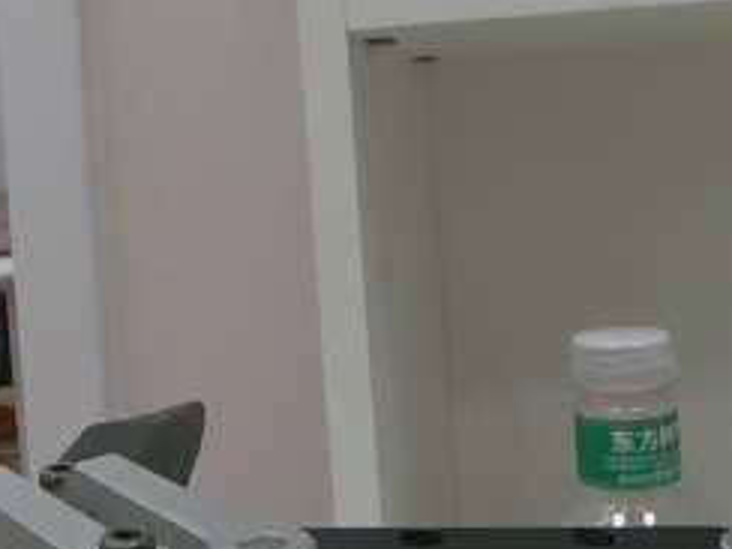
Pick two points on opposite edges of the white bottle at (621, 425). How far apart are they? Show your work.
Actual span ≈ 4.0 cm
Endpoints: (575, 427), (680, 423)
Apparent span = √((680 − 575)² + (427 − 423)²) = 105 px
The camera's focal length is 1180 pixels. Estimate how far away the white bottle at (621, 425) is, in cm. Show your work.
Distance from the camera = focal length × actual span / apparent span = 1180 × 4.0 / 105 = 45.0 cm
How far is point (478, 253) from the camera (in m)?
0.67
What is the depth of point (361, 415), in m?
0.44
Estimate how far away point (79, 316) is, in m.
0.71
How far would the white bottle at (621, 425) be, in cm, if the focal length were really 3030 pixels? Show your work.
Distance from the camera = focal length × actual span / apparent span = 3030 × 4.0 / 105 = 115.4 cm
